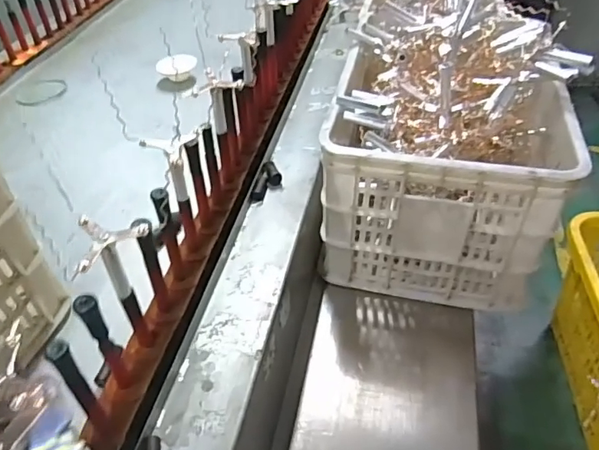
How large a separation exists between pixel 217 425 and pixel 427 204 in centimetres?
43.6

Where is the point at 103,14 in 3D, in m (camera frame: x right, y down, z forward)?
(-0.602, -0.645, 1.510)

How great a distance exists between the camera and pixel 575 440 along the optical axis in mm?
1363

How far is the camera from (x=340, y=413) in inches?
28.41

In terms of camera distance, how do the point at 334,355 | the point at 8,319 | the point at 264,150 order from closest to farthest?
1. the point at 8,319
2. the point at 334,355
3. the point at 264,150

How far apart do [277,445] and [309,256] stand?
0.303 meters

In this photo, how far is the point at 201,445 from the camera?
51.0 cm

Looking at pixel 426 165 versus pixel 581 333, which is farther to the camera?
pixel 581 333

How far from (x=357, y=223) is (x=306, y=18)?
2.248 ft

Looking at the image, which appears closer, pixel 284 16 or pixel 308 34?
pixel 284 16

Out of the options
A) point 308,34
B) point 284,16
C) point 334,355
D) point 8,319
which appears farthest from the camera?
point 308,34

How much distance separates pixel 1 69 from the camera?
3.893ft

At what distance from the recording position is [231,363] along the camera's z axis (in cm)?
58.1

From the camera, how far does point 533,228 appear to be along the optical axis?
2.394ft

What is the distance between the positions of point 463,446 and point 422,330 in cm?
19.5

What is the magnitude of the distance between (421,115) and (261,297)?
39.3 cm

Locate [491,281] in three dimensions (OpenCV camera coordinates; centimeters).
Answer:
(31.5, 9.3, 83.7)

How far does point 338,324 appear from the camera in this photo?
843mm

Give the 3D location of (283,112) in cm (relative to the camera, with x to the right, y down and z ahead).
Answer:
(-3.3, -22.3, 99.5)

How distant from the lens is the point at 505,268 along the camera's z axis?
78.8cm

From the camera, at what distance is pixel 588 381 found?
134.7 cm

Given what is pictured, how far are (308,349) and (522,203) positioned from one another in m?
0.386

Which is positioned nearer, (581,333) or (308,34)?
(308,34)
